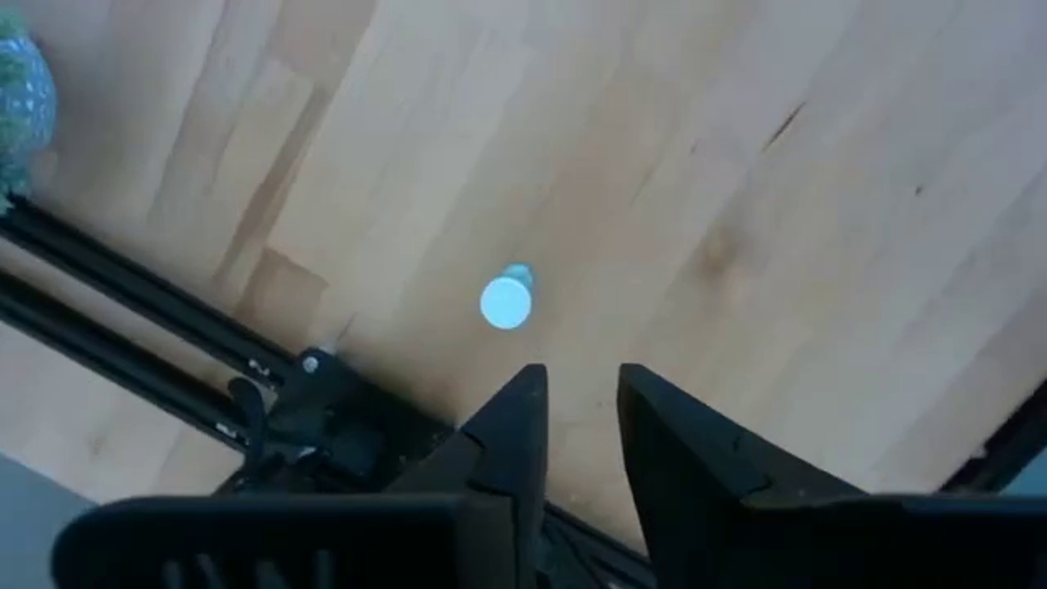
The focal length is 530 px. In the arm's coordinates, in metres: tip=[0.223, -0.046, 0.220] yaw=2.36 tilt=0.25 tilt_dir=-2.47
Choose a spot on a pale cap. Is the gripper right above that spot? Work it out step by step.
Pale cap: pixel (509, 303)
Spot straight below the gripper: (534, 294)
Error right in the picture ~ -0.016 m
Error up in the picture ~ 0.000 m
Picture right, in the arm's axes = (cos(yaw), sin(yaw)) = (cos(2.36), sin(2.36)) = (-0.710, 0.704)
Picture up, in the arm's axes = (-sin(yaw), cos(yaw)) = (-0.704, -0.710)
Move = error right * picture right + error up * picture up = -0.016 * (-0.710, 0.704) + 0.000 * (-0.704, -0.710) = (0.011, -0.011) m
Goal = tip + move = (0.223, -0.046) + (0.011, -0.011) = (0.234, -0.057) m
Length of the move = sqrt(0.011**2 + (-0.011)**2) = 0.016 m
Lined up (within 0.02 m)? 0.016 < 0.02, so yes
